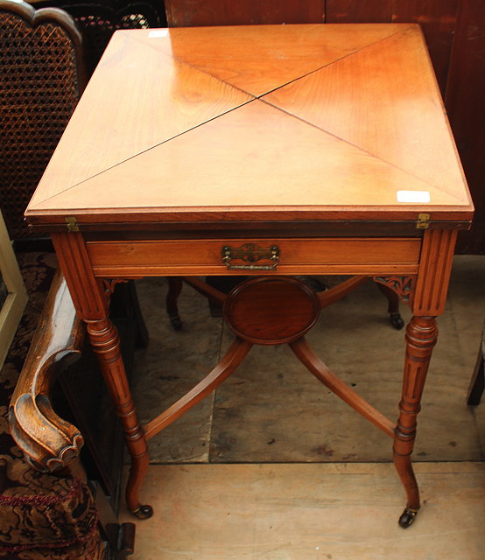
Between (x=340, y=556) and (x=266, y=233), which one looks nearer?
(x=266, y=233)

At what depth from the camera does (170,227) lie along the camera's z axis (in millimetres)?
1136

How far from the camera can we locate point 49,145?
5.13 feet

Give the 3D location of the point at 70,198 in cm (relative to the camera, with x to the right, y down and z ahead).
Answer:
(-30, -14, 113)

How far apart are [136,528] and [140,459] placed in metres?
0.20

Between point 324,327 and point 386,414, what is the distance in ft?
1.24

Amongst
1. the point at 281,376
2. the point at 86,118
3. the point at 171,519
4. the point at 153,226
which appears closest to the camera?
the point at 153,226

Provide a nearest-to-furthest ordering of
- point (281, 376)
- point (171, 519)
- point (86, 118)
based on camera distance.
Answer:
point (86, 118) → point (171, 519) → point (281, 376)

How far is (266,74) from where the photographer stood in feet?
4.68

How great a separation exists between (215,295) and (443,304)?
82cm

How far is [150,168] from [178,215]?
0.14 m

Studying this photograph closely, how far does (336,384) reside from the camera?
1.58m

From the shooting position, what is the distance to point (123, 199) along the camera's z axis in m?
1.12

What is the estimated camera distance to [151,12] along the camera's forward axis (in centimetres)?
177

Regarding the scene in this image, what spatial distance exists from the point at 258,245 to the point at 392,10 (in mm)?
822

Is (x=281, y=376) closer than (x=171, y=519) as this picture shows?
No

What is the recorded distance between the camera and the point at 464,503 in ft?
5.31

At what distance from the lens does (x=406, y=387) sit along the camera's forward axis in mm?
1374

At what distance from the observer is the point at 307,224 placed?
1.12 m

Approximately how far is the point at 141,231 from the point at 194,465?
83cm

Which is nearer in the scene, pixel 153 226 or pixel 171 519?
pixel 153 226

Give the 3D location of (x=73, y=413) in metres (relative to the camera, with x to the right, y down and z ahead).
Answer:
(-0.35, 0.27, 1.32)

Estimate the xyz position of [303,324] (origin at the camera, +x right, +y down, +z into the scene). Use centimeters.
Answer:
(14, 10, 154)
